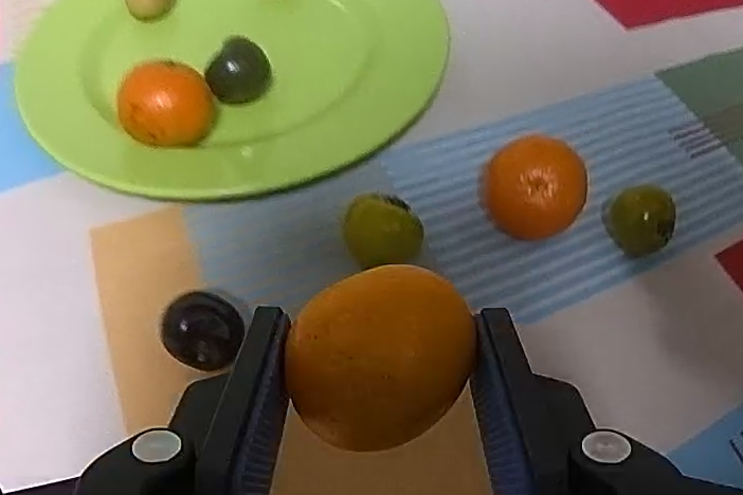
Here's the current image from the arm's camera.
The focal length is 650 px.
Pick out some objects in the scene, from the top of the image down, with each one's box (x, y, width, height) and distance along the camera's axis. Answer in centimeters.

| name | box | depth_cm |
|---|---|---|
| dark purple fruit | [205, 36, 67, 70] | 28.1 |
| green lime | [605, 184, 71, 74] | 23.5 |
| green lime | [343, 194, 81, 75] | 22.7 |
| dark purple fruit | [161, 291, 85, 81] | 19.7 |

